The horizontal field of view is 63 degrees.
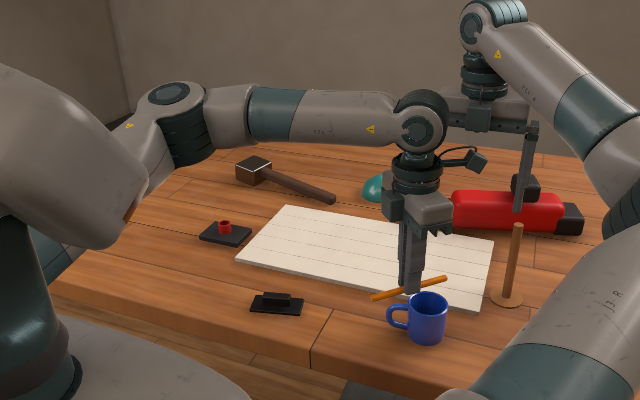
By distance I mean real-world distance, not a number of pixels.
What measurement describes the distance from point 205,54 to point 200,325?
11.439 feet

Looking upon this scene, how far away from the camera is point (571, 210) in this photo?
1163 millimetres

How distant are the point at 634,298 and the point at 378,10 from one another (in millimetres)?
3308

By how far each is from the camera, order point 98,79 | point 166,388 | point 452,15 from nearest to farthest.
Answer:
1. point 166,388
2. point 452,15
3. point 98,79

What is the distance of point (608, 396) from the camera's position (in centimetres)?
36.5

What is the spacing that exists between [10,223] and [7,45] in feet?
12.65

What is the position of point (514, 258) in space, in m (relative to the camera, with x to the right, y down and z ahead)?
(0.344, 0.103, 0.926)

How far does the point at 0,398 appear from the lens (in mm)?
303

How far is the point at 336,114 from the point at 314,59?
3.22 meters

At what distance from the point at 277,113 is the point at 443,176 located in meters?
0.85

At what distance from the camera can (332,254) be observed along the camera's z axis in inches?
43.37

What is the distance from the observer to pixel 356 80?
371.5cm

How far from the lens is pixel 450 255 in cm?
108.8

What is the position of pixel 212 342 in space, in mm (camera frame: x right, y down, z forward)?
(-422, 560, 2060)

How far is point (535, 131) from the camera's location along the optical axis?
732 millimetres

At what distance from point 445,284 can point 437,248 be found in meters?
0.12

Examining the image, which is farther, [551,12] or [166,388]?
[551,12]

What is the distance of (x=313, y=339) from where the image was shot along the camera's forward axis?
2.933 feet

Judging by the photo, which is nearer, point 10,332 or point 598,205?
point 10,332

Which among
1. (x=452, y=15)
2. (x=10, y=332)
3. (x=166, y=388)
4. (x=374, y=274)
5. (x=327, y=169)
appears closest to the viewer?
(x=10, y=332)

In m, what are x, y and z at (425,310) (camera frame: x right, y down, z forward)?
(0.183, 0.191, 0.908)

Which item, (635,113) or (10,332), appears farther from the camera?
(635,113)

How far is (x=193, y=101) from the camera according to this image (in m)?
0.70
